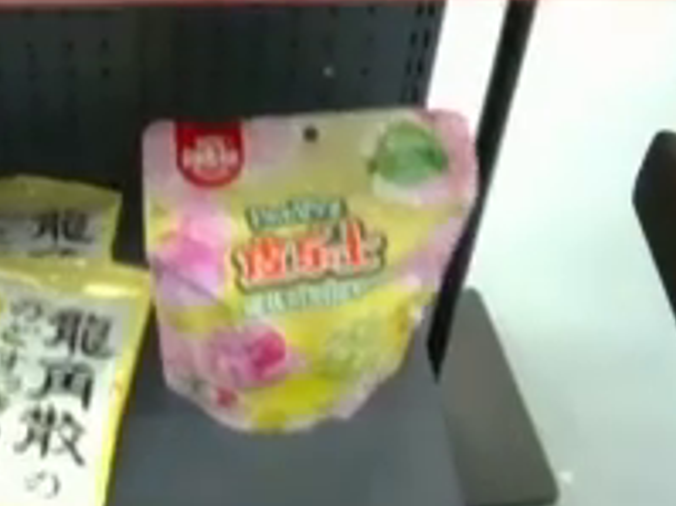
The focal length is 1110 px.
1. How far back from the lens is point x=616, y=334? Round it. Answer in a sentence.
The camera is separated from point x=616, y=334 by 141 cm.
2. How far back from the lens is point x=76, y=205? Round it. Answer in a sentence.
The camera is separated from point x=76, y=205 by 77 cm.
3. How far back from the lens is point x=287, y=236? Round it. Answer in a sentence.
The camera is separated from point x=287, y=236 by 58 cm.
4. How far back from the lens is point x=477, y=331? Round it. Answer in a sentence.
The camera is separated from point x=477, y=331 by 137 cm.
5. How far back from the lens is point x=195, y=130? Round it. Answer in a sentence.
The camera is separated from point x=195, y=130 by 54 cm.
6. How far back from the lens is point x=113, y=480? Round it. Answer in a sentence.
The camera is separated from point x=113, y=480 by 63 cm.
